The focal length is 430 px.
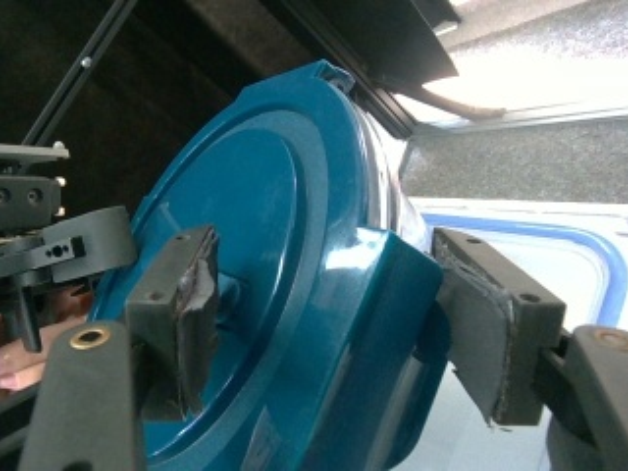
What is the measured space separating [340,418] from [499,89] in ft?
5.361

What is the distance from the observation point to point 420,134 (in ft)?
5.361

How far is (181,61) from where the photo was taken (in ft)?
4.027

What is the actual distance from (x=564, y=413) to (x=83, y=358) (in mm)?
71

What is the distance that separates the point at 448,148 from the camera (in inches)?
59.50

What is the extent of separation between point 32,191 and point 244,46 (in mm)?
1278

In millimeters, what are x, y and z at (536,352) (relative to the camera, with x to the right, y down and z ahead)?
(35, 19, 70)

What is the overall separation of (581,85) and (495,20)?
55.1cm

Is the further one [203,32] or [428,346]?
[203,32]

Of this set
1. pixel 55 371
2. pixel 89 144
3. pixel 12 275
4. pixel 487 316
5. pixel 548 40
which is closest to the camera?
pixel 55 371

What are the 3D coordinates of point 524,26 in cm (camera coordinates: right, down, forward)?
(73.7, -73.4, 153.3)

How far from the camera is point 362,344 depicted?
7.1 centimetres

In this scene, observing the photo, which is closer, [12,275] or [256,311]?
[256,311]

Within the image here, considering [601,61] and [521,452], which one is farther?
[601,61]

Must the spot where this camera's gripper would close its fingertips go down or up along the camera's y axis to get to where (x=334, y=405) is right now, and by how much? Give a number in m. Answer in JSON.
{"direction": "down", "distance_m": 0.021}

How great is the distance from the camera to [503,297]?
0.237ft

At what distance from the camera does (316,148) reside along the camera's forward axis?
10.1 cm

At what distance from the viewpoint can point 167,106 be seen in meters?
1.213

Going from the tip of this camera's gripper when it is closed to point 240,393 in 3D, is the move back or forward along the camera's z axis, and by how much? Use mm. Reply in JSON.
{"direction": "back", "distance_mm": 28}

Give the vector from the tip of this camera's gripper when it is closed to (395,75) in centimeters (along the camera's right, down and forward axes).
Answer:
(28.6, -57.7, 142.6)

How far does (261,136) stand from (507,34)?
175.2 centimetres

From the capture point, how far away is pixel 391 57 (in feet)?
4.787

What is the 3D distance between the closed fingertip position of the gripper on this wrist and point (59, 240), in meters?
0.114

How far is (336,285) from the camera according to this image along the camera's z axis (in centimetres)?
7.6

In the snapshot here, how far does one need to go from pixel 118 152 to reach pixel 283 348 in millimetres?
1201

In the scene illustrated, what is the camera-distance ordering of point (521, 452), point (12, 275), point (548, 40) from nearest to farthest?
1. point (12, 275)
2. point (521, 452)
3. point (548, 40)

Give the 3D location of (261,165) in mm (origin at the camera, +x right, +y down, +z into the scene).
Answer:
(-16, -21, 126)
